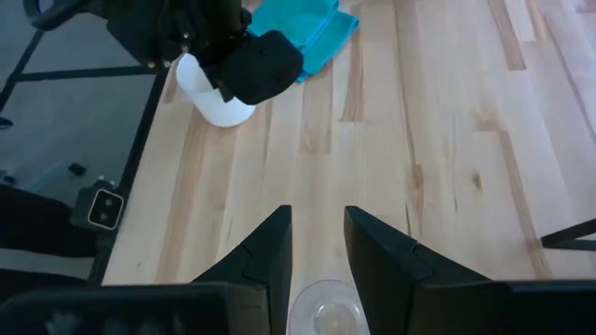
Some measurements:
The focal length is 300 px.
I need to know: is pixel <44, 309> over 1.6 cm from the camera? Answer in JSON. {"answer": true}
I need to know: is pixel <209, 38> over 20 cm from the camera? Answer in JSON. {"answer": true}
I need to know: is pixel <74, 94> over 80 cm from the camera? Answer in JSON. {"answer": true}
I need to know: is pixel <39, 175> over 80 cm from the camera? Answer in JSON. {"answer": true}
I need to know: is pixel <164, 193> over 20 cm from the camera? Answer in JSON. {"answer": true}
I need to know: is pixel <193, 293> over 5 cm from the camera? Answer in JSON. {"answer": false}
